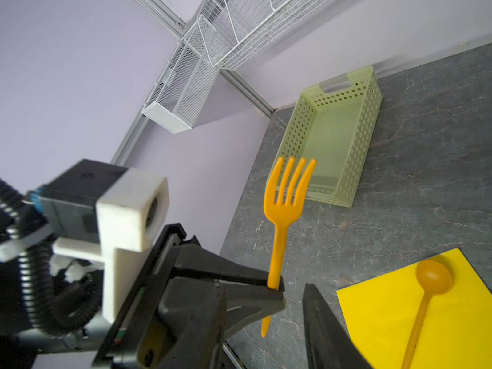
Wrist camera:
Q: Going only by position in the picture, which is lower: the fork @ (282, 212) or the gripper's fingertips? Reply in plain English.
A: In the picture, the gripper's fingertips appear lower than the fork @ (282, 212).
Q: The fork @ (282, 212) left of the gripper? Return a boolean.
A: False
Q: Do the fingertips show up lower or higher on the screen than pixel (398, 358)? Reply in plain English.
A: The fingertips are higher in the 2D image.
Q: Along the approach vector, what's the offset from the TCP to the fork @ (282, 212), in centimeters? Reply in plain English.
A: The axial distance from the jaws to the fork @ (282, 212) is 3.7 centimeters.
